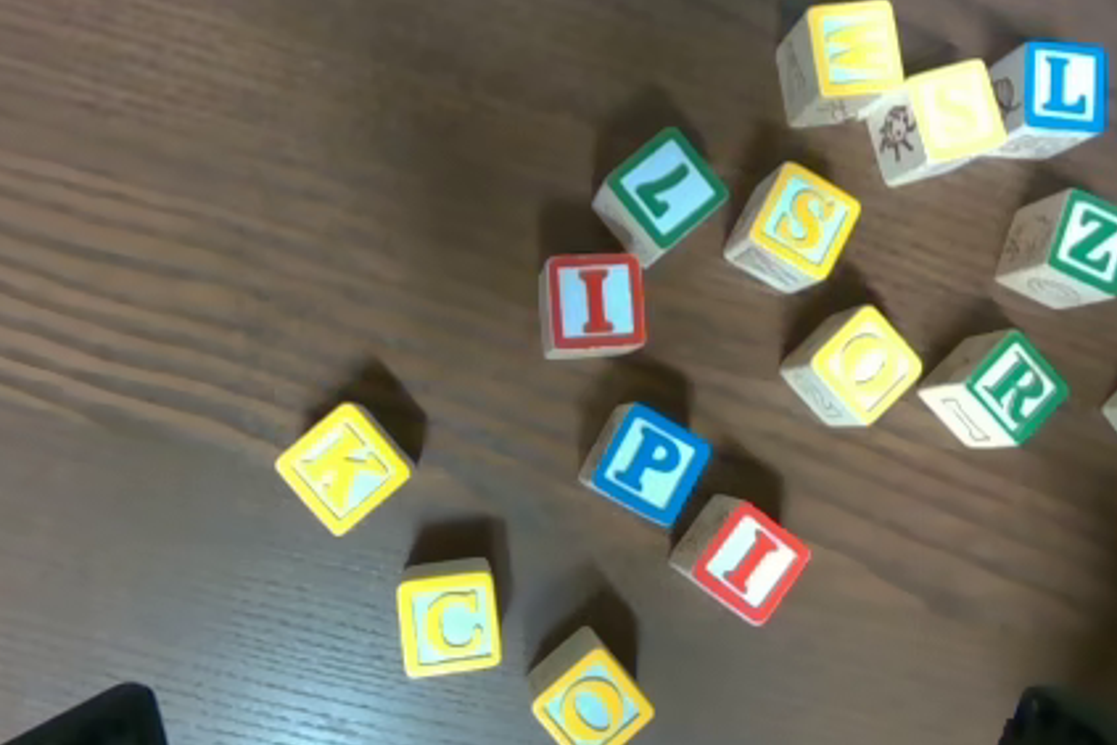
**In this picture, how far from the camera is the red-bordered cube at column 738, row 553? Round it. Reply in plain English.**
Around 11 inches.

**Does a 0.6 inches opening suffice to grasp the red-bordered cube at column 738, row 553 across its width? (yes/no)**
no

